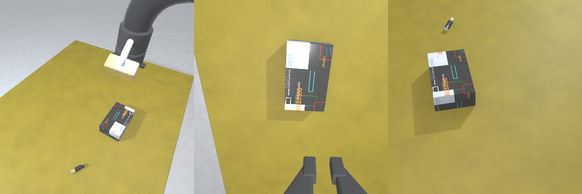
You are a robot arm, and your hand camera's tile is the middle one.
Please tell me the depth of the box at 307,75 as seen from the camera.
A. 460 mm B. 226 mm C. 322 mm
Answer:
C.
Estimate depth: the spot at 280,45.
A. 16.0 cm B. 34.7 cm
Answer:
B.
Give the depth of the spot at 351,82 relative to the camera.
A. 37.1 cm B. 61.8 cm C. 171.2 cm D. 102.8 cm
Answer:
A.
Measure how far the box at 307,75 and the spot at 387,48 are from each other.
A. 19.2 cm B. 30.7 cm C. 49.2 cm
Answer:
A.
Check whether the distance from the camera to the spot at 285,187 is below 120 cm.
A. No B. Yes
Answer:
B.
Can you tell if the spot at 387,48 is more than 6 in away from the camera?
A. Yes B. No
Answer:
A.
